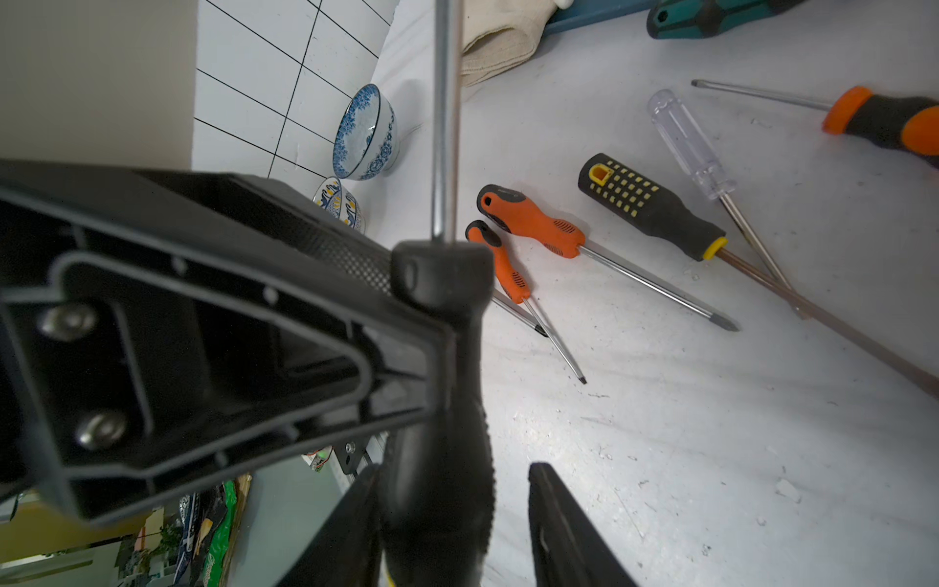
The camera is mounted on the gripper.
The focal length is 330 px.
How far to the left or right of where the gripper is pointing is the reddish screwdriver at [520, 284] (cm)?
right 5.0
What's the depth to the reddish screwdriver at [520, 284] (cm)? Digits only.
26.5
